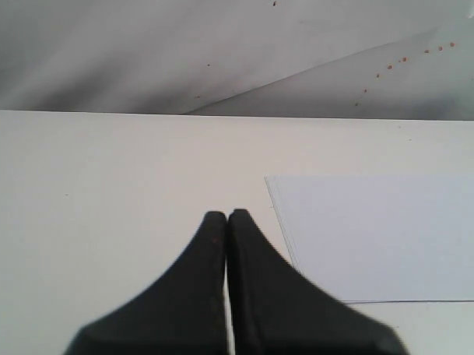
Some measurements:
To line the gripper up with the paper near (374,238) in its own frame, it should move 170 mm to the right and 175 mm down.
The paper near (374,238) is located 368 mm from the end effector's fingertips.
